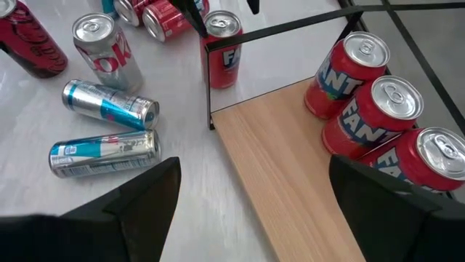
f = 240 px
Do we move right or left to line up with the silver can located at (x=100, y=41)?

Left.

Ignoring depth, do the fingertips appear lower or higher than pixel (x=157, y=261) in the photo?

Higher.

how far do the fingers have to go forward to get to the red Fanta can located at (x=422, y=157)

4.0 in.

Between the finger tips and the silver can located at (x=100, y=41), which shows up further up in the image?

The silver can located at (x=100, y=41).

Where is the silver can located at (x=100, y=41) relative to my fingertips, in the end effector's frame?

Left 7.1 in, up 2.3 in, forward 9.1 in.

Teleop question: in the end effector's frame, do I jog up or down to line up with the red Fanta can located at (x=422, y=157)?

Down.

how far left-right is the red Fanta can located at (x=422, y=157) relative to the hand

Right 6.6 in.

